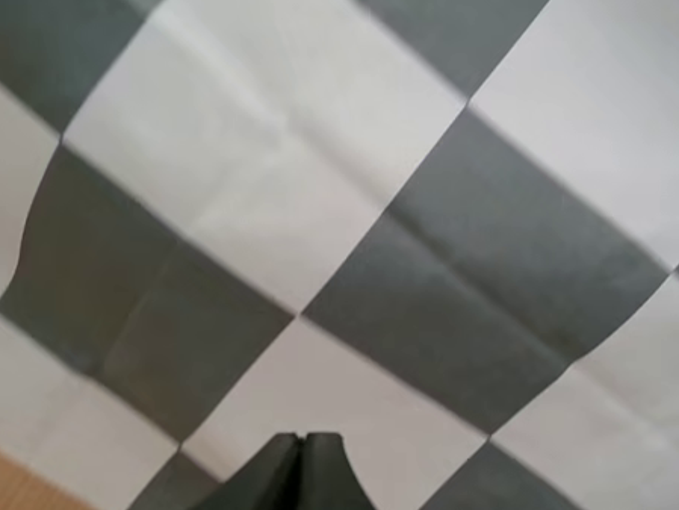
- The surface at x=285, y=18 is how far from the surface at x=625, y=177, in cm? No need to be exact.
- 20 cm
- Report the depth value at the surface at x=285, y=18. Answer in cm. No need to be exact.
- 31 cm
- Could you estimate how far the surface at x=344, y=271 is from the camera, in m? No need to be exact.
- 0.34 m
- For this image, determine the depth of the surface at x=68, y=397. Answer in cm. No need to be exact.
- 41 cm
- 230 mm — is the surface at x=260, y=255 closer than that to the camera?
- no
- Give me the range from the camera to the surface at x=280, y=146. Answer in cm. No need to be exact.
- 33 cm
